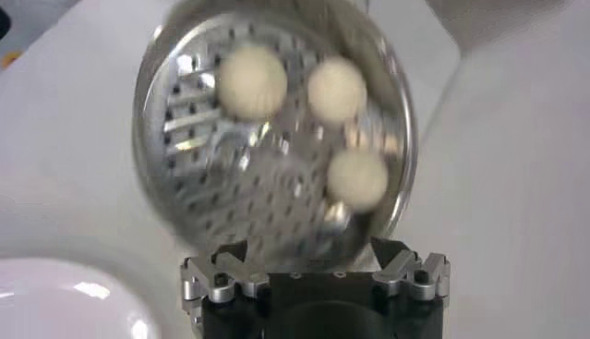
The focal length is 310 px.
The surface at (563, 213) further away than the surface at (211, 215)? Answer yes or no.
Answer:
yes
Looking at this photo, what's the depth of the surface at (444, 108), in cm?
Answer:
Around 68.1 cm.
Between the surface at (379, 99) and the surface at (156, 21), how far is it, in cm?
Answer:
Looks like 33.5 cm.
